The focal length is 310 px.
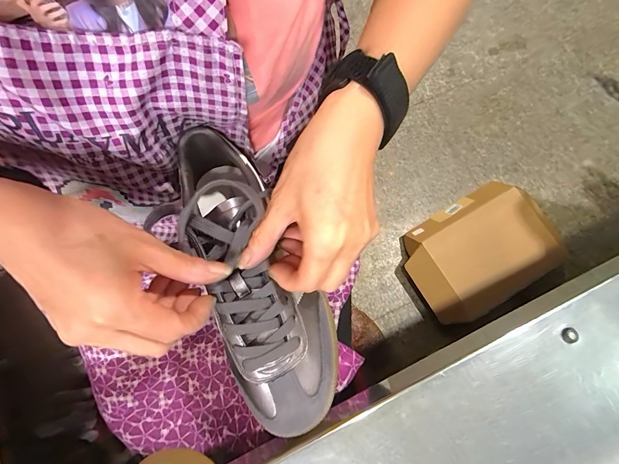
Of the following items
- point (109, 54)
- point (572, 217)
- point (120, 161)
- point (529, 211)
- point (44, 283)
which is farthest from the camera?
point (572, 217)

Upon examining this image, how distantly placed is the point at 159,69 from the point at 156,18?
2.6 centimetres

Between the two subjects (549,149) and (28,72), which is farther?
(549,149)

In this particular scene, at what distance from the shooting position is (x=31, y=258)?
0.158 meters

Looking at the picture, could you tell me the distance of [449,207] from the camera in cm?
102.2

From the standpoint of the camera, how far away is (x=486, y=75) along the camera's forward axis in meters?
1.113

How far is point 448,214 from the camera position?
992 millimetres

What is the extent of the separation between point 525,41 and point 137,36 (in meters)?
1.515

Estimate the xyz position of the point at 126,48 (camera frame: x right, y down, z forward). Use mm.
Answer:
(-107, -108, 181)

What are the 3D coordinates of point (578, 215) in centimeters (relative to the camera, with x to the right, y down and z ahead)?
(90.0, -5.6, 103.5)

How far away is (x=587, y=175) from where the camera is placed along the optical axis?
107.2cm

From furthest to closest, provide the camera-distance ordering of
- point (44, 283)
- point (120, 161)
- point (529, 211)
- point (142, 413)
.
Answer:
1. point (529, 211)
2. point (142, 413)
3. point (120, 161)
4. point (44, 283)

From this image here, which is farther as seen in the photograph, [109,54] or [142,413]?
[142,413]

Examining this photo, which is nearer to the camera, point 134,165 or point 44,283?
point 44,283

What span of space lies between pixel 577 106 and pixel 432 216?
737mm

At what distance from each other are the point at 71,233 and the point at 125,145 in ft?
0.258

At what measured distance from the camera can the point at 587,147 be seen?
3.601 feet

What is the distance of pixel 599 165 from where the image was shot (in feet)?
3.545

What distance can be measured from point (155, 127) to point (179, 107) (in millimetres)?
25

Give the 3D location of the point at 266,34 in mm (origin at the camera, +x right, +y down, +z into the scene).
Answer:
(-26, -120, 188)

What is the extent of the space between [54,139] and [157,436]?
1.235 ft

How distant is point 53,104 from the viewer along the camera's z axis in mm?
177

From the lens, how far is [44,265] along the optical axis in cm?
15.8
